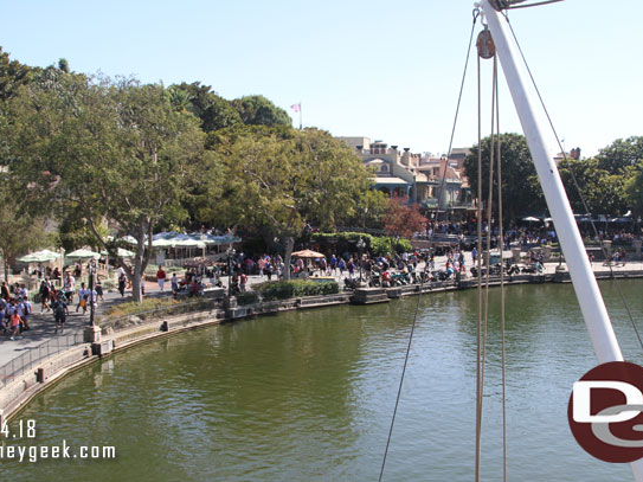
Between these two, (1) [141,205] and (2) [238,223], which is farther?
(2) [238,223]

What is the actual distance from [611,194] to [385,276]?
40829 millimetres

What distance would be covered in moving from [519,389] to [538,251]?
40097 millimetres

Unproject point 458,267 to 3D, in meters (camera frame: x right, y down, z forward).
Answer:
(10.04, 1.90, 51.48)

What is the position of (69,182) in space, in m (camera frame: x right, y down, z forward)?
(-10.98, -2.53, 30.63)

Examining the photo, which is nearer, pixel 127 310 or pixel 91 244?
pixel 127 310

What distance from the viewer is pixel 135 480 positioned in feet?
53.2

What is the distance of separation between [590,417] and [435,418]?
42.4 ft

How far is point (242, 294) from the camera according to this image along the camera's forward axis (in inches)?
1458

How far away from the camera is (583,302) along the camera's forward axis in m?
7.13

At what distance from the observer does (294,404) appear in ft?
71.8

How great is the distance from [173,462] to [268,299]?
2092 cm

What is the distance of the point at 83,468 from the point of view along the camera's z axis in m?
16.8

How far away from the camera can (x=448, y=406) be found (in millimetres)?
21566

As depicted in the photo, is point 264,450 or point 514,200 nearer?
point 264,450

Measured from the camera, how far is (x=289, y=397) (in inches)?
891

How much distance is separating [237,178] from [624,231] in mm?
52751

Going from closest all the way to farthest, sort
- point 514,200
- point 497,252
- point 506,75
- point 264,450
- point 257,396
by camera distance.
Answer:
point 506,75
point 264,450
point 257,396
point 497,252
point 514,200

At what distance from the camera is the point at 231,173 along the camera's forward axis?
40714mm

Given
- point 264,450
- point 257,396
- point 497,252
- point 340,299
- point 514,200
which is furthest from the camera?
point 514,200

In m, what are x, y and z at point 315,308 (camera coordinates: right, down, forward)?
(-0.33, 3.79, 39.53)

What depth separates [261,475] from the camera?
16.5 meters

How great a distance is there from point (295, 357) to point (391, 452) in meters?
10.6
